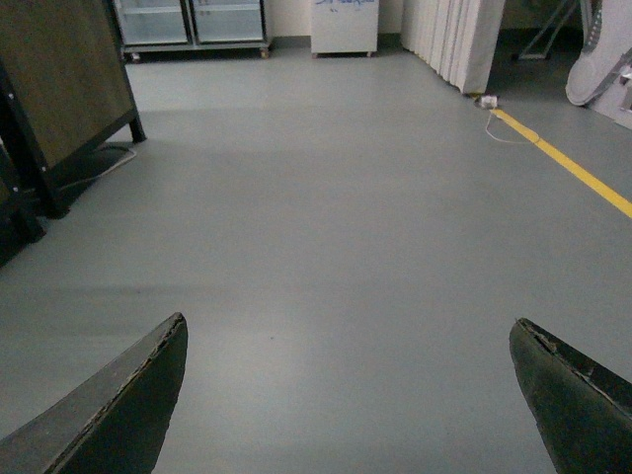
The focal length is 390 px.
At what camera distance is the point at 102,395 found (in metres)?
0.069

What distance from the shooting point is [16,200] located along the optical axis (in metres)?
1.060

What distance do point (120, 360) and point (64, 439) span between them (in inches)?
0.76

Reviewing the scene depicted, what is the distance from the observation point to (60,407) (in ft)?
0.219

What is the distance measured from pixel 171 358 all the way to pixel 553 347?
0.084 meters

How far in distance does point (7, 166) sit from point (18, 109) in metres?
0.156

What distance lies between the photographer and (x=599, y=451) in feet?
0.237

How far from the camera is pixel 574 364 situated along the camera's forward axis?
0.079m

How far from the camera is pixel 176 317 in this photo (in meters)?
0.095

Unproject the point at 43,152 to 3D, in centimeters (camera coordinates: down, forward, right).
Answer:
(-25.8, 112.6, -78.9)

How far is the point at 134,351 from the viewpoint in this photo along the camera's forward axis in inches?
3.19

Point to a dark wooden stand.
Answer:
(59,99)

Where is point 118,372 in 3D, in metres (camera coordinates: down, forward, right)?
(0.025, 0.075, -0.038)

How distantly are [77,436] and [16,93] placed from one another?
130.8cm

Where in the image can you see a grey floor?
(326, 218)

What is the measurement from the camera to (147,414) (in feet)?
0.260
